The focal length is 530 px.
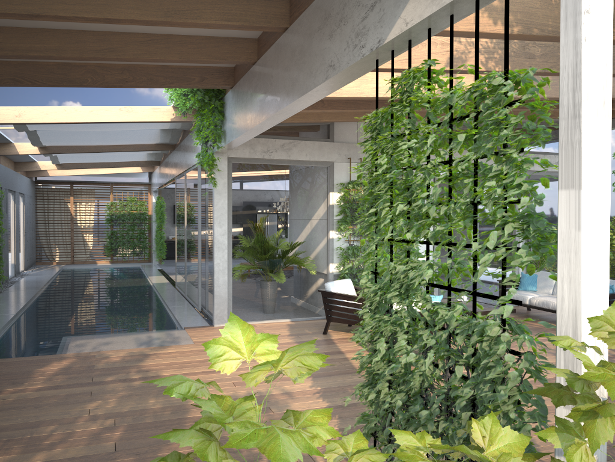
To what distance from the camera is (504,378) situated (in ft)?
7.68

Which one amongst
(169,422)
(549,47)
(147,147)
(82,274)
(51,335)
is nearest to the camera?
(169,422)

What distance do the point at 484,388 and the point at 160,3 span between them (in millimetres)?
3910

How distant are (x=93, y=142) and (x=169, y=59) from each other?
23.4 ft

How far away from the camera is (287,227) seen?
877 cm

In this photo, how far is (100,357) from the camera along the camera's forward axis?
6468 mm

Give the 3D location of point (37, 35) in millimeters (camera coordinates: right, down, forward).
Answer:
(-2604, -1880, 5138)

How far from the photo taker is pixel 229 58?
579 cm

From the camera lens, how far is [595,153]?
1.88 metres

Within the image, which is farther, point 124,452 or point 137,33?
point 137,33

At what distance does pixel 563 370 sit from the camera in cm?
134

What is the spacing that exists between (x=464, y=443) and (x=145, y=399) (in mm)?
3356

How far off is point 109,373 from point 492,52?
5.40 m

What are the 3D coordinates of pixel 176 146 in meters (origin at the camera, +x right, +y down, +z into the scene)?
(-3.23, -2.08, 13.10)

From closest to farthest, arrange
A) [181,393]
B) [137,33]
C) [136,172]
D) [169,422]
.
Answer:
[181,393] < [169,422] < [137,33] < [136,172]

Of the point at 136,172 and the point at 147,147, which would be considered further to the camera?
the point at 136,172

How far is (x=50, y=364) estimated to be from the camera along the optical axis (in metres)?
6.12

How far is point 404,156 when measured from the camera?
295 cm

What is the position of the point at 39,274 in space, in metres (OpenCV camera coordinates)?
(-8.10, 1.32, 16.13)

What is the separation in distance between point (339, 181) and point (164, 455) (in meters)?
6.00

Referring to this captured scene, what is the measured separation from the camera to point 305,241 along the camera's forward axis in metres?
8.89

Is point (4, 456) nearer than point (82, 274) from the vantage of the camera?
Yes

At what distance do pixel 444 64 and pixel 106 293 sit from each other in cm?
1001
